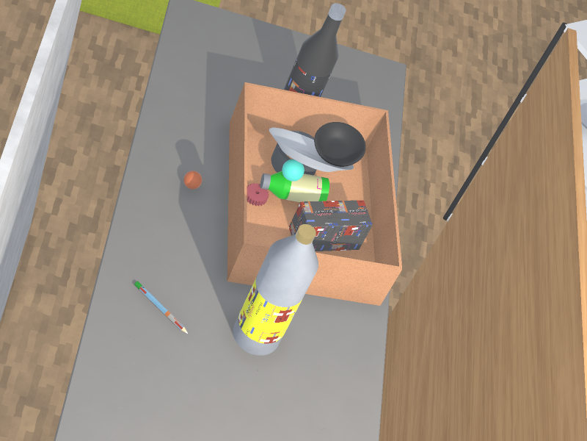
When the spot at [406, 122] and the bottle at [296, 188] are compared by camera distance, the farther is the spot at [406, 122].
The gear at [257, 195] and the bottle at [296, 188] sit about 0.08 metres from each other.
The spot at [36, 411] sits 3.17 metres from the camera.
Of the spot at [52, 230] and the spot at [397, 128], the camera is farther from the spot at [52, 230].
